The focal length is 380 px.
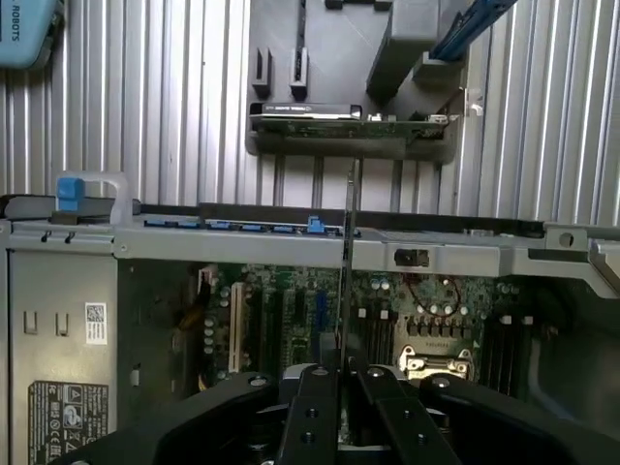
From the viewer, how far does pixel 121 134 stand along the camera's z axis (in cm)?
38.6

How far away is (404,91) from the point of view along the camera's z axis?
0.368 m

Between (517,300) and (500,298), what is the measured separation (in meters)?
0.017

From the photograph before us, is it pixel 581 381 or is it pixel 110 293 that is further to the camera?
pixel 581 381

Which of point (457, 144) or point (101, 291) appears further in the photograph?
point (457, 144)

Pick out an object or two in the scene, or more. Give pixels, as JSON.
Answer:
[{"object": "ram", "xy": [347, 241]}]

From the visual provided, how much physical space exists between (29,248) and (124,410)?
11.7 centimetres

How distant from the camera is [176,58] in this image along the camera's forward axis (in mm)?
379

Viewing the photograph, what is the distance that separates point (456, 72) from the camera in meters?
0.349

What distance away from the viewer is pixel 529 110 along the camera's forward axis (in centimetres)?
37.6

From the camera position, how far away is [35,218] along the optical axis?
24.6 cm

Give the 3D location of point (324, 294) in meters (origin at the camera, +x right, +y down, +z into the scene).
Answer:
(0.014, 0.056, 0.371)

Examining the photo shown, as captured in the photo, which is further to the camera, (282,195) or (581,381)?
(282,195)

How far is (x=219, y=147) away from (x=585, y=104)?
1.209 feet

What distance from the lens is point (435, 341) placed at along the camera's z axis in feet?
1.227

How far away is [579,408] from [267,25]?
0.433 metres

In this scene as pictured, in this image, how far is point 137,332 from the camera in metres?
0.257

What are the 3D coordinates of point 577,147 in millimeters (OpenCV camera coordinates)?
(269, -89, 378)
